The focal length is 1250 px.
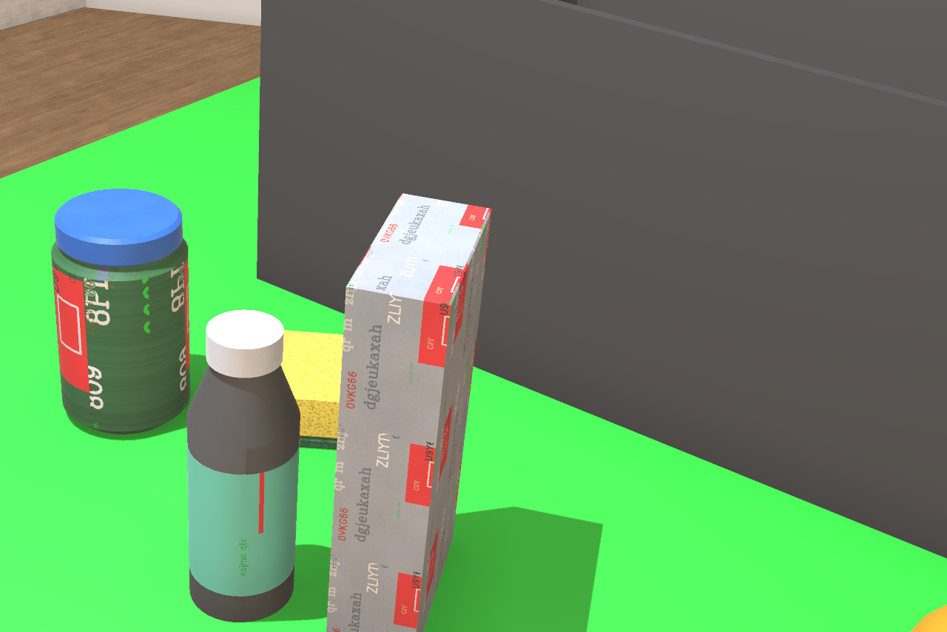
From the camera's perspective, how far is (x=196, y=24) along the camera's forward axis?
4032mm

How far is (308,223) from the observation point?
75.6cm

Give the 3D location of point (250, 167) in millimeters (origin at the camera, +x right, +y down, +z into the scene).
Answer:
(-168, -112, 944)

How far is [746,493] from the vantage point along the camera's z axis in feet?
2.142

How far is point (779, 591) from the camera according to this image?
589 millimetres

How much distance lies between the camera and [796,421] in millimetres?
637

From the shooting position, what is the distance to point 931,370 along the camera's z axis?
58.9 centimetres

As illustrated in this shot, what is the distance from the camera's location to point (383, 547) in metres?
0.497

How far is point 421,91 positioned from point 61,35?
11.320 ft

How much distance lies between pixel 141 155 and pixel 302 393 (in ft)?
1.266

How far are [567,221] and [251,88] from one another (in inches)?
20.22

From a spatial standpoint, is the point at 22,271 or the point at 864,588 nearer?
the point at 864,588

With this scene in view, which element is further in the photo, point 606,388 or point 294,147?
point 294,147

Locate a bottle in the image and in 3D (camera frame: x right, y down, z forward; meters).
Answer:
(243, 471), at (-0.091, 0.062, 0.496)

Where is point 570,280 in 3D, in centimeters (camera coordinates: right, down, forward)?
(5.2, -1.9, 67.4)

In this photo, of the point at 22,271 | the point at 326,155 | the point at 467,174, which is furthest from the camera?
the point at 22,271

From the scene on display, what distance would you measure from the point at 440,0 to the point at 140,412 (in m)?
0.261

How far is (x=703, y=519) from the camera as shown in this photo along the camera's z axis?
63.0cm
